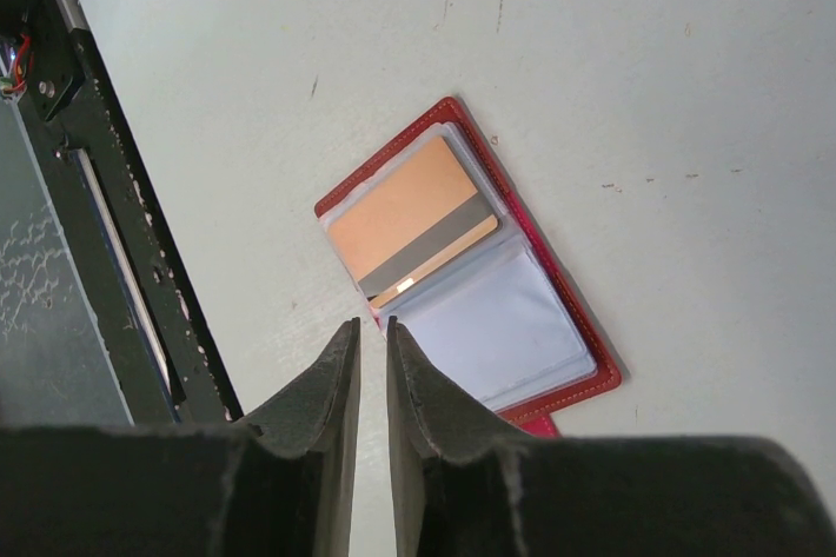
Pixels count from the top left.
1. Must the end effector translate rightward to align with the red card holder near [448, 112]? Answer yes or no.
Yes.
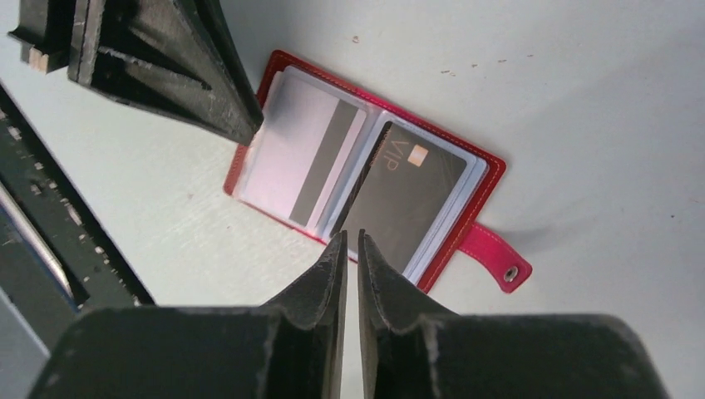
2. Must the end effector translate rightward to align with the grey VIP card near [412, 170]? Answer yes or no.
Yes.
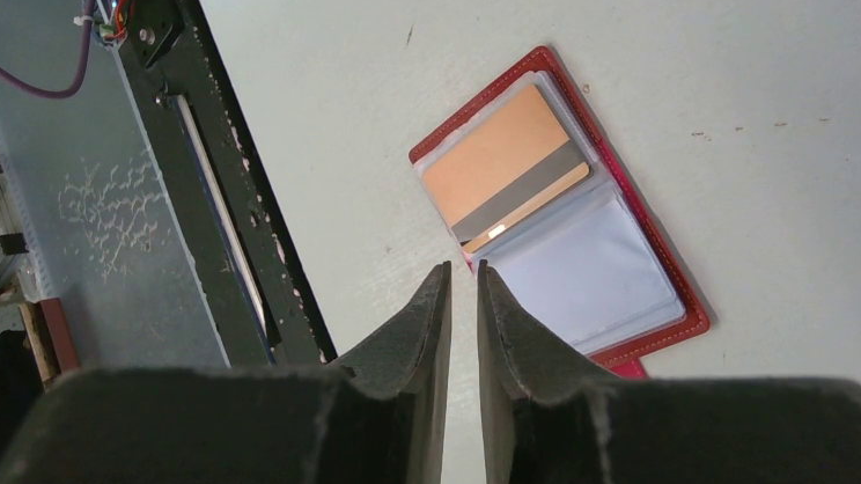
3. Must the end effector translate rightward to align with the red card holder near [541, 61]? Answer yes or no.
Yes.
